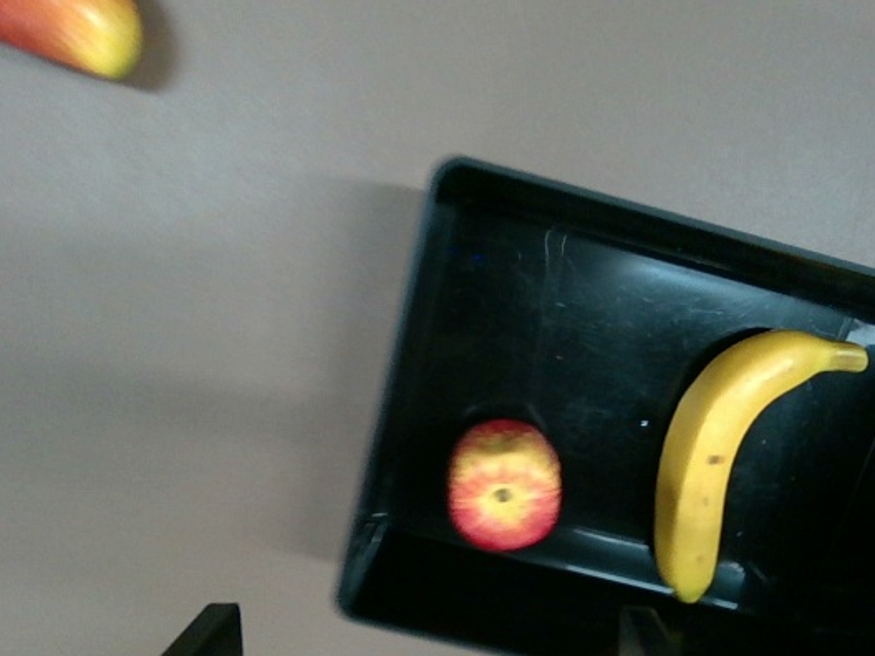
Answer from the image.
Q: Quick check: is the hand left or right of the oblong red-yellow mango-shaped fruit at x=88, y=33 in the frame?
A: right
Q: To bring the oblong red-yellow mango-shaped fruit at x=88, y=33 to the banana, is the motion to the right or to the left in the image?
A: right
Q: Tell me if the banana is up or down from the oblong red-yellow mango-shaped fruit at x=88, y=33 in this photo.
A: down
